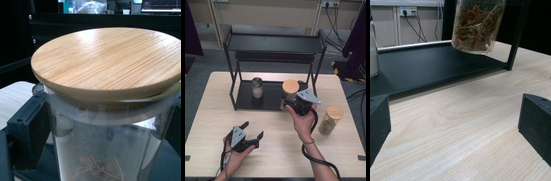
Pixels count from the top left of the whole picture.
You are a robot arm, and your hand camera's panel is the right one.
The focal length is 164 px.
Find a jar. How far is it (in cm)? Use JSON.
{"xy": [475, 22], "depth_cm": 21.7}
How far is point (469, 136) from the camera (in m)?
0.179
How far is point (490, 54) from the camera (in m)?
0.457
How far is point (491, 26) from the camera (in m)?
0.221
